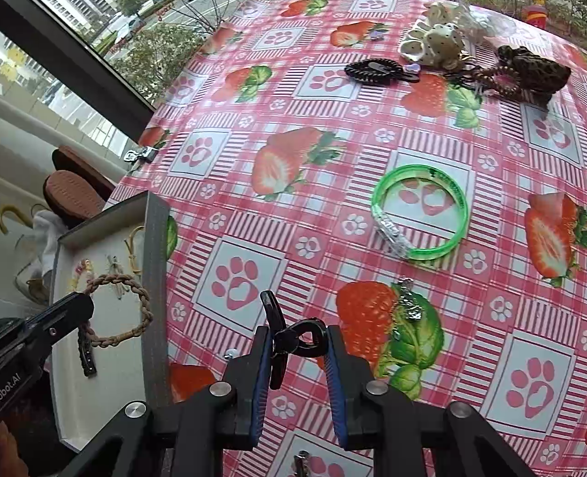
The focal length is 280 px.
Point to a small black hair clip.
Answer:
(299, 337)

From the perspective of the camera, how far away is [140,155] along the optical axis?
1.194 feet

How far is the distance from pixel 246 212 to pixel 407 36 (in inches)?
11.32

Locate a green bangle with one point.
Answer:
(421,215)

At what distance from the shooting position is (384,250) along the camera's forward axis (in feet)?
0.676

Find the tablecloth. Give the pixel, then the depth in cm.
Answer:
(510,318), 15.4 cm

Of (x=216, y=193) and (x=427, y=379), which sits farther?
(x=216, y=193)

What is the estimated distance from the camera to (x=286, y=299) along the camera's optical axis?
8.56 inches

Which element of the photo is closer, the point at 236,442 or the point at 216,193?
the point at 236,442

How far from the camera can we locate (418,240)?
0.656 ft

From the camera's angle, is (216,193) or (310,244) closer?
(310,244)

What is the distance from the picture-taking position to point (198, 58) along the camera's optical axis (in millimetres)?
402

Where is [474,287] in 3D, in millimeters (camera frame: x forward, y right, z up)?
(173, 132, -33)

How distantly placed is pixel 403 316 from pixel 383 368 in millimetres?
40

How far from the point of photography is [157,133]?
0.382m

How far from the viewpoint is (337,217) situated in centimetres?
22.9

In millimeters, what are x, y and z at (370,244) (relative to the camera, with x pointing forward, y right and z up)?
(212, 59, -4)

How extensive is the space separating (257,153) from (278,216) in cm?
8.3

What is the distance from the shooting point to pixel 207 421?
5.7cm
